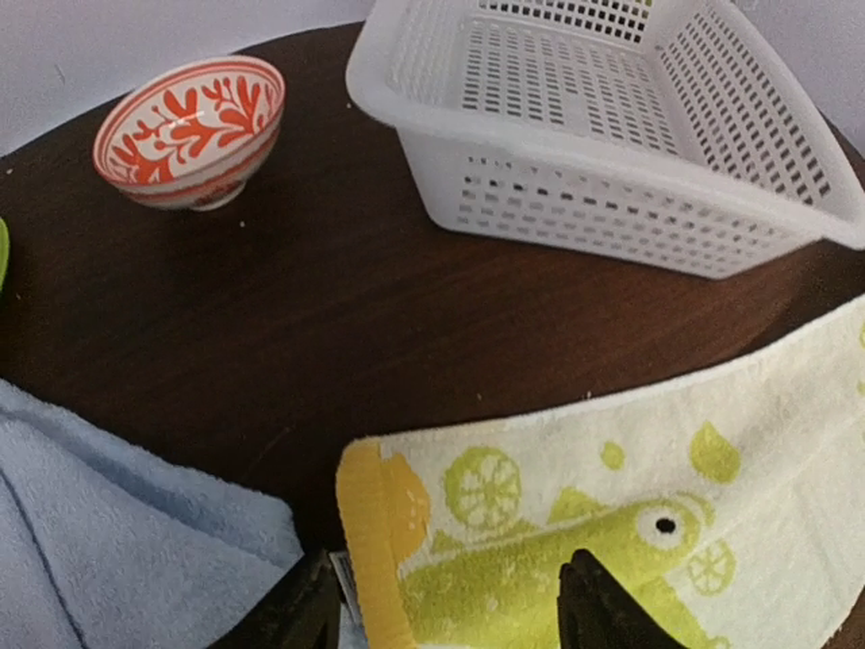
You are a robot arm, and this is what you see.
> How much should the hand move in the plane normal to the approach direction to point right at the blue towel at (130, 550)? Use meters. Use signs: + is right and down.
(-0.122, 0.043)
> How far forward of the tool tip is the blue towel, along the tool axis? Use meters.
0.024
